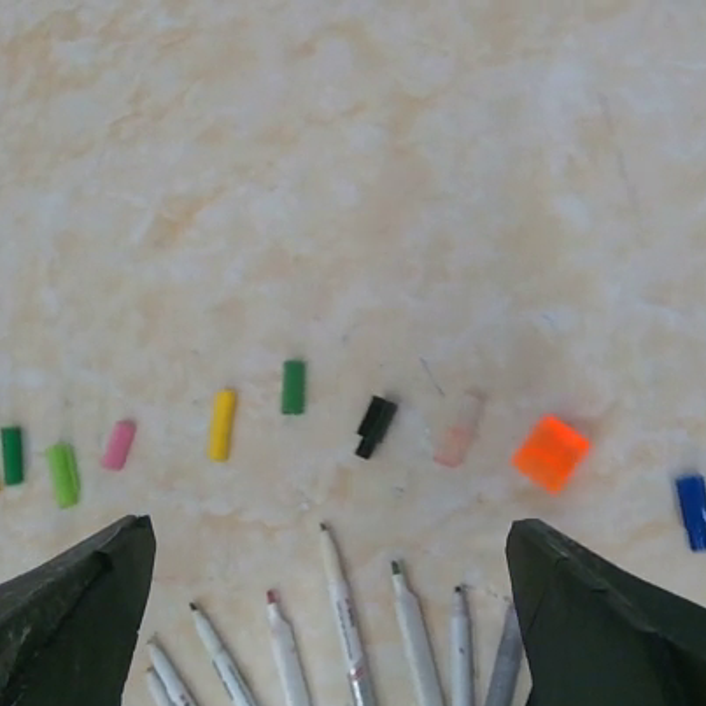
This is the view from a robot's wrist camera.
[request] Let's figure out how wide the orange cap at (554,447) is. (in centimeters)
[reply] Approximately 3 centimeters.
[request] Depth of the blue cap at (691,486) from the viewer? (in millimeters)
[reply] Approximately 310 millimeters.
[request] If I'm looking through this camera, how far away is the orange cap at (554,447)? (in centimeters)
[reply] Approximately 33 centimeters.
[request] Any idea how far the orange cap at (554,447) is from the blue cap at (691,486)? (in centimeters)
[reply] Approximately 6 centimeters.
